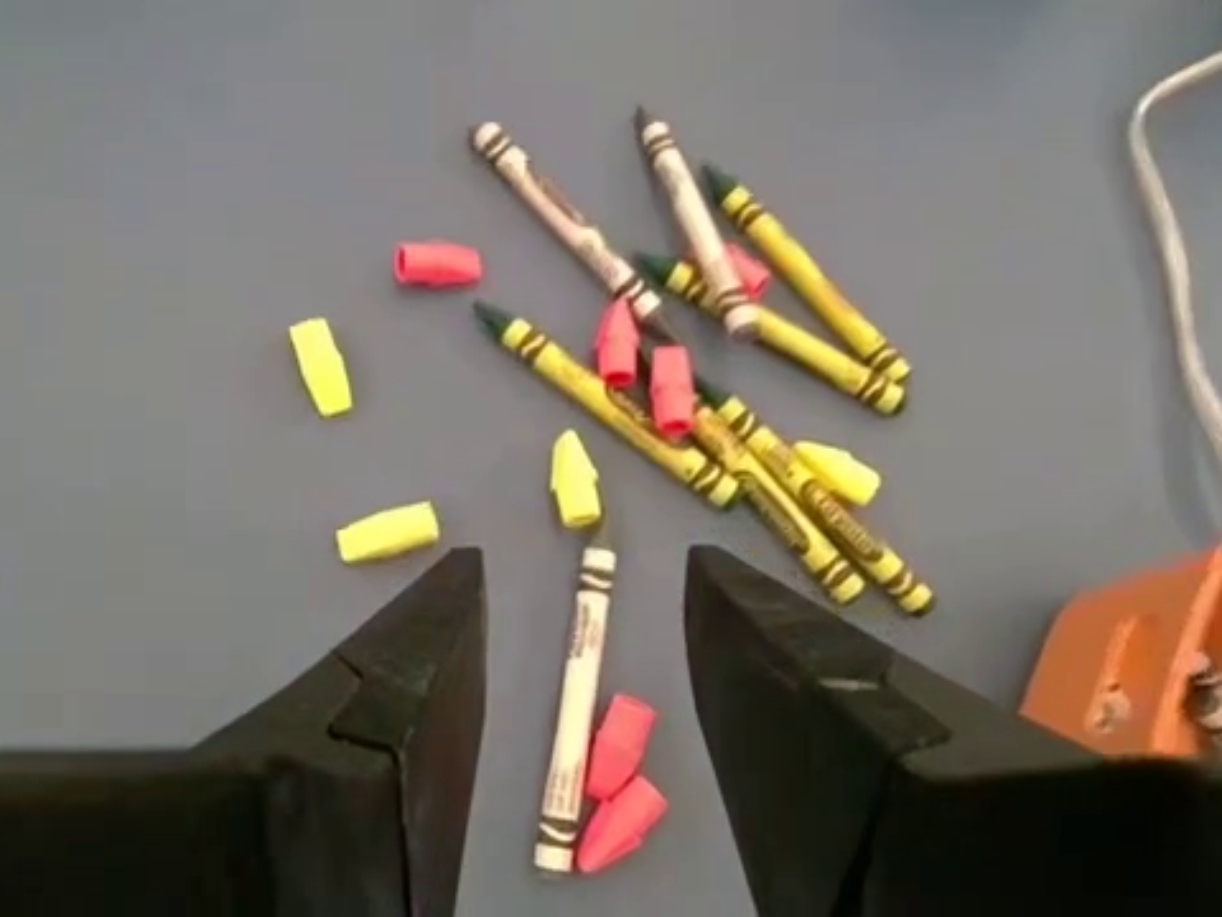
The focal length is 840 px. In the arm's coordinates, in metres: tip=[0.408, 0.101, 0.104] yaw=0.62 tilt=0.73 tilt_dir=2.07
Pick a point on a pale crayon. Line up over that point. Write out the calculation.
Pale crayon: pixel (576, 701)
Going straight down, the gripper lands at: (508, 682)
Error right in the image ≈ 0.017 m
Error up in the image ≈ -0.004 m
Image right, in the arm's axes = (cos(yaw), sin(yaw)) = (cos(0.62), sin(0.62)) = (0.814, 0.581)
Image up, in the arm's axes = (-sin(yaw), cos(yaw)) = (-0.581, 0.814)
Move = error right × image right + error up × image up = 0.017 × (0.814, 0.581) + (-0.004) × (-0.581, 0.814) = (0.016, 0.007) m
Target = tip + move = (0.408, 0.101) + (0.016, 0.007) = (0.424, 0.108) m
Distance to move = √(0.016² + 0.007²) = 0.017 m
Lined up to begin with (within 0.02 m)? 0.017 < 0.02, so yes
